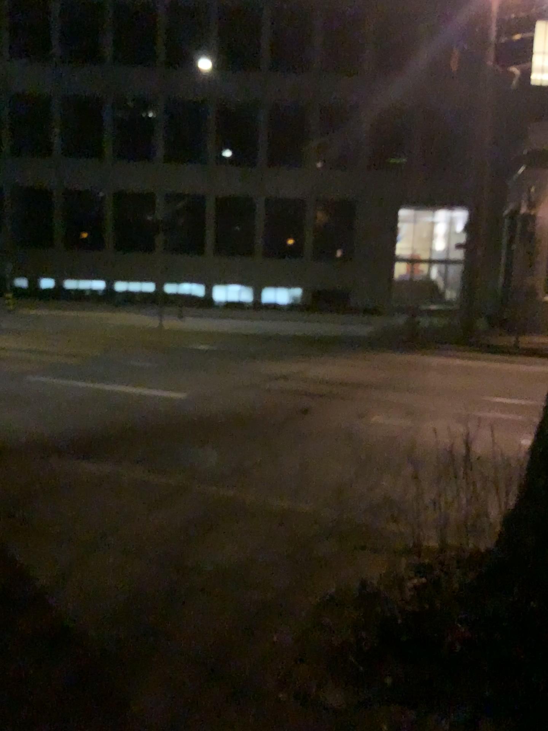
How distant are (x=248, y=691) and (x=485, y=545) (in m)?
1.28

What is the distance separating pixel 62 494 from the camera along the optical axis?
430 cm

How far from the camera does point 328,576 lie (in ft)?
9.94

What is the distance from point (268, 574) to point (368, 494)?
1808 mm

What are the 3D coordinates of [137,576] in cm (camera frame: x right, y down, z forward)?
(-66, 106, 299)

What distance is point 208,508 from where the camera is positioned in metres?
4.13

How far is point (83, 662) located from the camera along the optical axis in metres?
2.33

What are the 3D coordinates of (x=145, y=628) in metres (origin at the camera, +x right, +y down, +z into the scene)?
(-0.52, 1.12, 2.54)

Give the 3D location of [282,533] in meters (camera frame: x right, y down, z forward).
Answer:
(0.06, 1.06, 3.69)

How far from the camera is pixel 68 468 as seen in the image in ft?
16.2

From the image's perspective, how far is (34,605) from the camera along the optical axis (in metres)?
2.68

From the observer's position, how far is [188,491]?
451 cm

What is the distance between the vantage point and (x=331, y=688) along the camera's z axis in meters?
2.15

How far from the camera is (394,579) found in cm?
281
